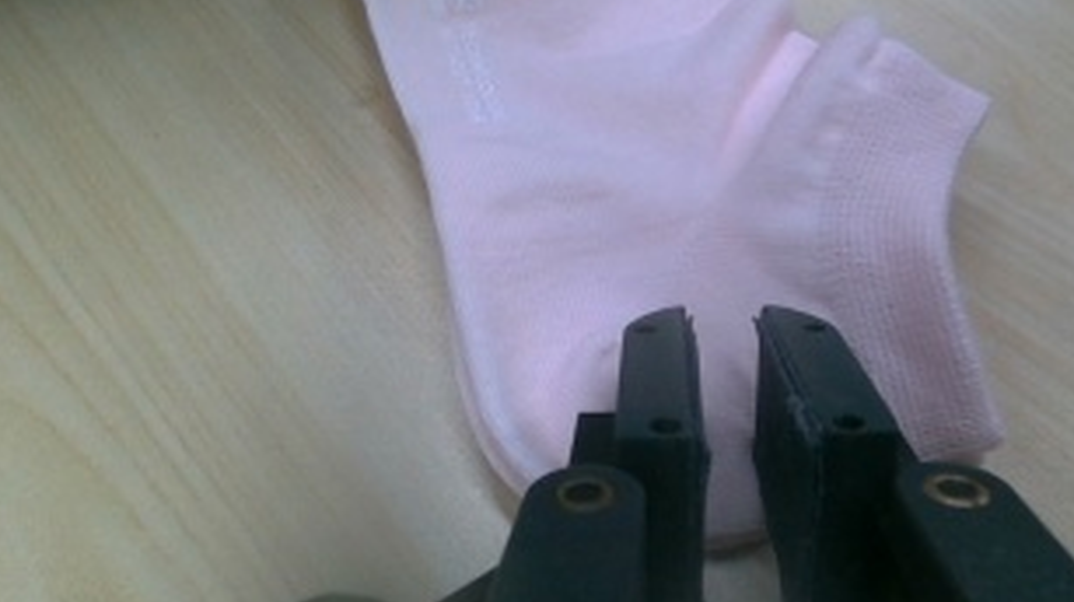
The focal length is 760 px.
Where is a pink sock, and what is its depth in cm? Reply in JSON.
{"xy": [680, 159], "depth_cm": 13.4}
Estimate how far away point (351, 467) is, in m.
0.11
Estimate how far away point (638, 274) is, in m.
0.12
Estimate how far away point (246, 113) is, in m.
0.15
